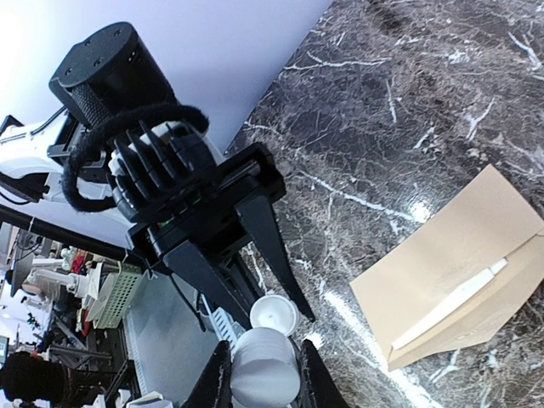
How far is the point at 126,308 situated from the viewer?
2.714 ft

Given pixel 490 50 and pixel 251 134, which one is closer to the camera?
pixel 490 50

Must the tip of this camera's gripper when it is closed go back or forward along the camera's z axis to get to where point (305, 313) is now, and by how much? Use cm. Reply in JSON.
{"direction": "forward", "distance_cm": 5.9}

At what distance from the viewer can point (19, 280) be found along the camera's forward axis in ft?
2.52

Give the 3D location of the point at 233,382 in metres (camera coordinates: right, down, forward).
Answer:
(-0.010, 0.055, 0.079)

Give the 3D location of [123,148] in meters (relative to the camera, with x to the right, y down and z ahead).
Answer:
(-0.043, -0.017, 0.081)

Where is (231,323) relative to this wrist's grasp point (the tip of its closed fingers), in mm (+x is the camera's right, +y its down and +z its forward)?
(-55, 148, 367)

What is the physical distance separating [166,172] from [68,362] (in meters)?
3.50

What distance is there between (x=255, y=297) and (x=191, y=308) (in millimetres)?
182

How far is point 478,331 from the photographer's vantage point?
186 mm

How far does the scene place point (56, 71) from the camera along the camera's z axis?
5.56 inches

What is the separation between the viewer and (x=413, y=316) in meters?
0.26

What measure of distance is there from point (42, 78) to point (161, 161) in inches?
24.58

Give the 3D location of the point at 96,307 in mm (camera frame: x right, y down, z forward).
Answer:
(-514, 314, 754)

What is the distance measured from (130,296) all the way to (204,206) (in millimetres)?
806

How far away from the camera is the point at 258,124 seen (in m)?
0.62

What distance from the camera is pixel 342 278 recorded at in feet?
1.15

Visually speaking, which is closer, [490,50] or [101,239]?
[490,50]

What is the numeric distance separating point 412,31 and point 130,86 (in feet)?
1.51

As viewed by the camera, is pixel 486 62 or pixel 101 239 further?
pixel 101 239

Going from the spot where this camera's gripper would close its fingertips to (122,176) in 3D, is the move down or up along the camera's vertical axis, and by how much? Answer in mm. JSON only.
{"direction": "up", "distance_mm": 60}

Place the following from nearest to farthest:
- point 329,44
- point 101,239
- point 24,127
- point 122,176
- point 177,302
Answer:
point 122,176, point 24,127, point 329,44, point 177,302, point 101,239

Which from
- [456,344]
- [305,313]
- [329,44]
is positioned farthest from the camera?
[329,44]

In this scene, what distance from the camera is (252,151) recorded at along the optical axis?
0.17m

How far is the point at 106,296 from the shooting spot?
2.489 ft

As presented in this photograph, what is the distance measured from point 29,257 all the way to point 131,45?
1115 mm

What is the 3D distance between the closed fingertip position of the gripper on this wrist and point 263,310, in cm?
3.9
